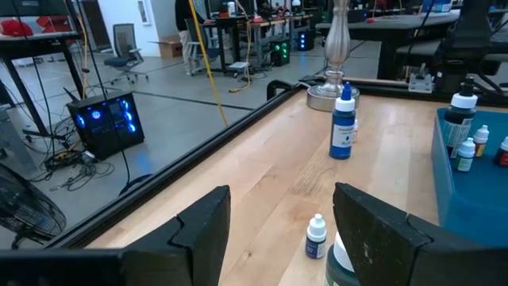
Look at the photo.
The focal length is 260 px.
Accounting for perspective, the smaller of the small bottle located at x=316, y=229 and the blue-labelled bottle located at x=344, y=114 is the small bottle.
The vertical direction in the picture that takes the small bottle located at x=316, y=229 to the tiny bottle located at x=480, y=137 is up.
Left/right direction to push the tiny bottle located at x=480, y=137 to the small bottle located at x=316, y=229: left.
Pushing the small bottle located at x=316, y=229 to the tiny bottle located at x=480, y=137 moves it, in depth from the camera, farther
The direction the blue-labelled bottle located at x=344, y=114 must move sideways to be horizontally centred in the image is left.
